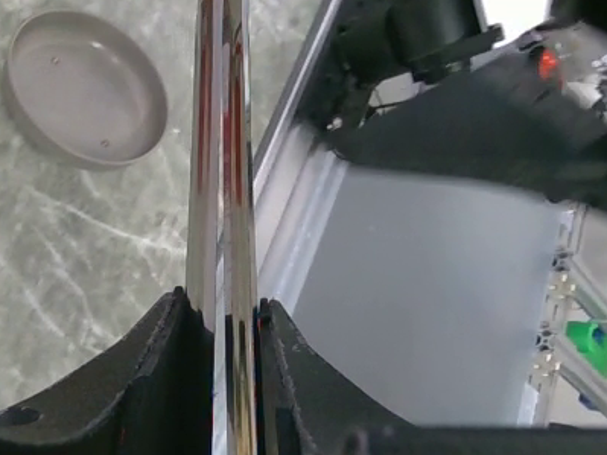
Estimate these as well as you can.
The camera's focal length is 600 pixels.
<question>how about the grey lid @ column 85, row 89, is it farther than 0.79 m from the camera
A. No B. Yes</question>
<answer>A</answer>
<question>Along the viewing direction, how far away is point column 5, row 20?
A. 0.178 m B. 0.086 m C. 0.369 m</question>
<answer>C</answer>
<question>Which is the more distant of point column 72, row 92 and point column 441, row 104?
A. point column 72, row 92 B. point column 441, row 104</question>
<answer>A</answer>
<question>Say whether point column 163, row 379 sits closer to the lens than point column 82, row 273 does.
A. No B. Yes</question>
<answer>B</answer>
